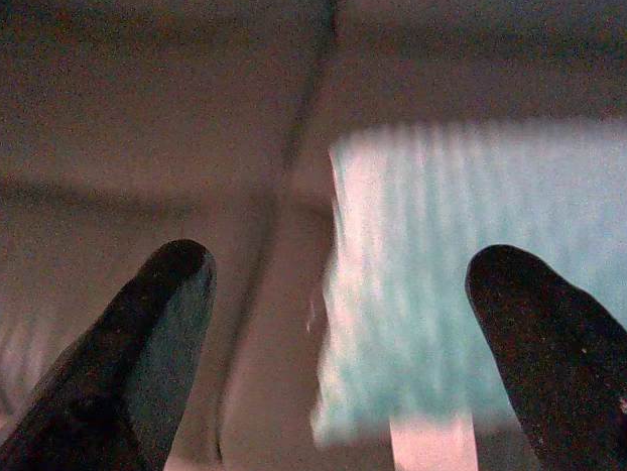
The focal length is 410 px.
[INFO] the spot at pixel (528, 277) distance from lens (millimeters): 83
[INFO] depth of the spot at pixel (576, 439) (millimeters): 66
[INFO] depth to the spot at pixel (67, 322) (millimeters): 354
[INFO] distant one of the spot at pixel (616, 369), the spot at pixel (25, 326): spot at pixel (25, 326)
[INFO] Distance (the spot at pixel (67, 322), the spot at pixel (616, 369)) (millimeters): 395
[INFO] measured distance the spot at pixel (258, 81) to the spot at pixel (196, 196) (millimeters): 163
[INFO] the spot at pixel (196, 196) depth from viewpoint (millimeters): 423
